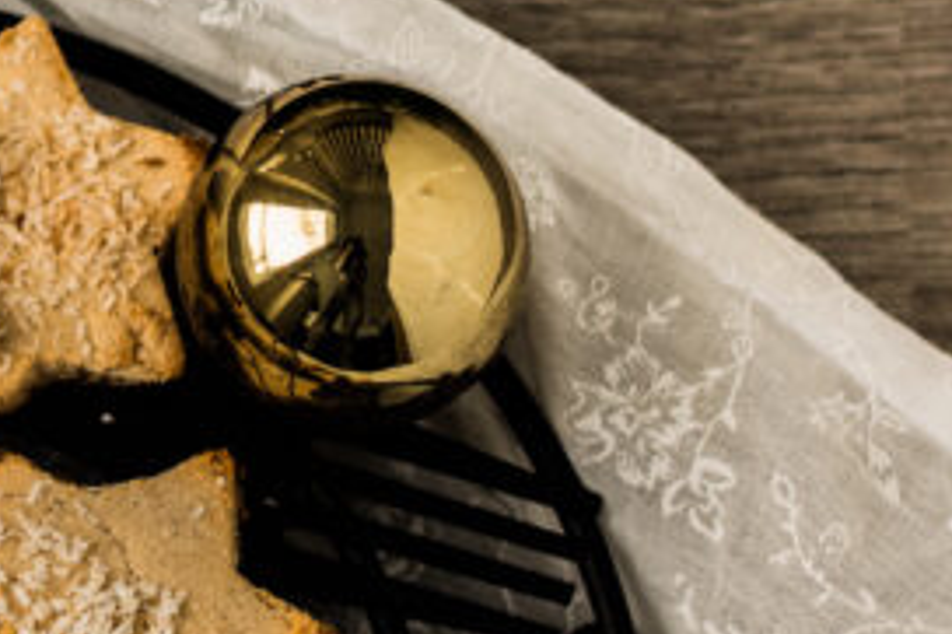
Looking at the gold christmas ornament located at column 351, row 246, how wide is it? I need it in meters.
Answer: Approximately 0.047 m.
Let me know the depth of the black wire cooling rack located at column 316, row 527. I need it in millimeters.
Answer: About 601 mm from the camera.
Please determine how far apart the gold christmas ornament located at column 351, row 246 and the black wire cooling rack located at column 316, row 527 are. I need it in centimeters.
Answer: Looks like 6.8 cm.
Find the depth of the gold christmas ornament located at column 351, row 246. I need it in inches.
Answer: Depth: 21.6 in.
